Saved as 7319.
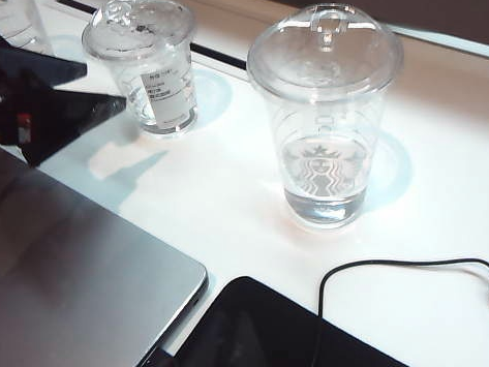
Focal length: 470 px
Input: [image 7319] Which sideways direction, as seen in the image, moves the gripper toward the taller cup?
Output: right
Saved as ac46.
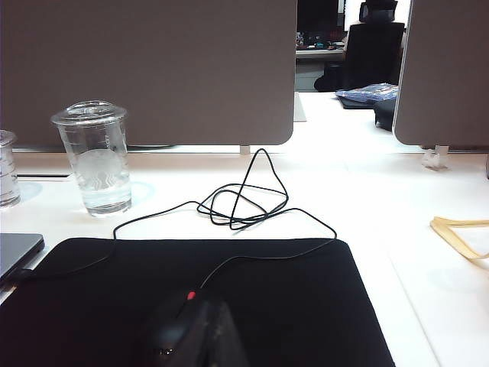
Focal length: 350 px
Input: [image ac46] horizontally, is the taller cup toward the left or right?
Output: left
